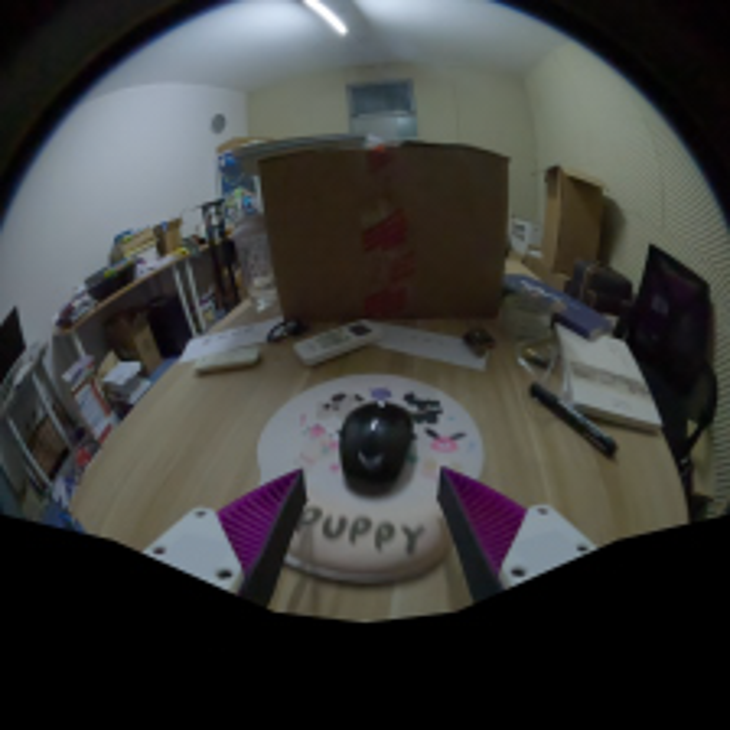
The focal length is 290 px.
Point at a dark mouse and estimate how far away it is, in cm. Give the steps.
Position in the image: (376, 438)
Edges: (340, 441), (408, 441)
Size in the image = 408 - 340 = 68 px
True size ≈ 6.1 cm
Depth = focal length · true size / size in the image = 290 · 6.1 / 68 = 26.0 cm
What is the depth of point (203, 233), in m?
2.485
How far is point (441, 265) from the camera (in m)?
0.464
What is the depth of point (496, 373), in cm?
37.2
